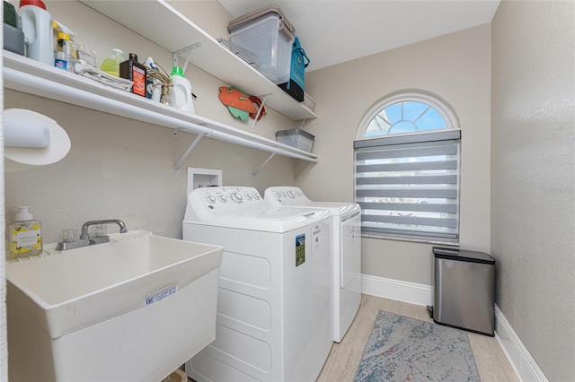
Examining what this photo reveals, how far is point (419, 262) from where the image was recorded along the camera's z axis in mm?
2311

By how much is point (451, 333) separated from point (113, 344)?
228 centimetres

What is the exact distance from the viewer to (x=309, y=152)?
2705 millimetres

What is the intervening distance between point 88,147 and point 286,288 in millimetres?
1145

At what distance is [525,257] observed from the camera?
4.55 feet

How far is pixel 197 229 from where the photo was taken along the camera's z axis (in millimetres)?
1351

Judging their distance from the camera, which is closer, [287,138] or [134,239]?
[134,239]

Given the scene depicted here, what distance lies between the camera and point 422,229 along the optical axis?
2354mm

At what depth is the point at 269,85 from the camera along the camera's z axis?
1.92 meters

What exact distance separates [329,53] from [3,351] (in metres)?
2.88

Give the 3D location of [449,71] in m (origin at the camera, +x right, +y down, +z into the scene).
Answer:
(1.53, -1.13, 2.19)

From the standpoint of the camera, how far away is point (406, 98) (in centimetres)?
245

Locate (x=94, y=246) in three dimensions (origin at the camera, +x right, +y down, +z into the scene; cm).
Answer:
(-82, 23, 99)

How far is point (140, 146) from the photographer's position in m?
1.31

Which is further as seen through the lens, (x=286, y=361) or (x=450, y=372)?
(x=450, y=372)

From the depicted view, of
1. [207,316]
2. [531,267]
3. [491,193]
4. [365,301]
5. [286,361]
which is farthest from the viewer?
[365,301]

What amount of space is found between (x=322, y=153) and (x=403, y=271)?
153cm

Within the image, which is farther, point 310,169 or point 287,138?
point 310,169

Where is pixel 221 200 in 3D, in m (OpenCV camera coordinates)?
(-0.43, 0.06, 1.51)

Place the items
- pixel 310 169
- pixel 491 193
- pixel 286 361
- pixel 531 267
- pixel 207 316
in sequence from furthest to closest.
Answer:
1. pixel 310 169
2. pixel 491 193
3. pixel 531 267
4. pixel 286 361
5. pixel 207 316

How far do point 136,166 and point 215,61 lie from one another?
87cm

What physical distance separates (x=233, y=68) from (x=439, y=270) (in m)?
2.31

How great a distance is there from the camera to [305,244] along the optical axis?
1.25 meters
